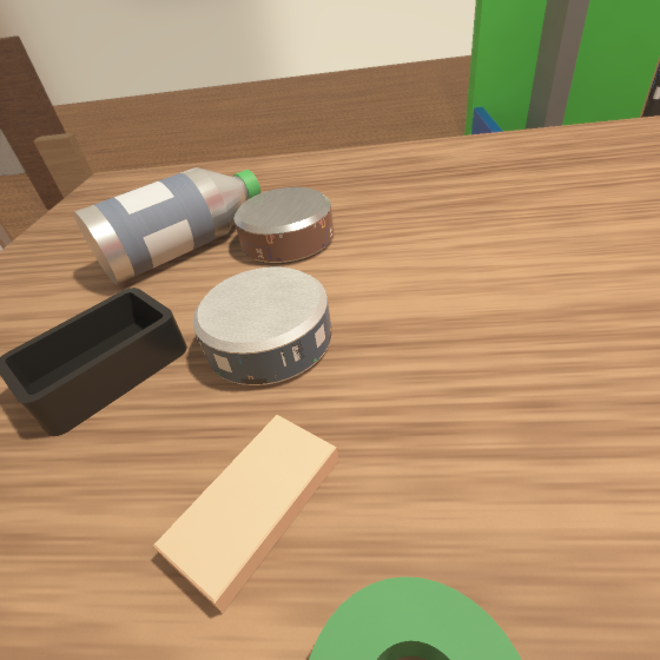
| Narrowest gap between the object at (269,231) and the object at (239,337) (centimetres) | 5 |
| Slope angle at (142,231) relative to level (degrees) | 69 |
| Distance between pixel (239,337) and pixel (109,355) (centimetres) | 8 |
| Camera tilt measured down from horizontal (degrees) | 40 |
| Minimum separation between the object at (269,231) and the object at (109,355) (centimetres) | 10 |
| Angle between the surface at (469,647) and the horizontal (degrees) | 0 |
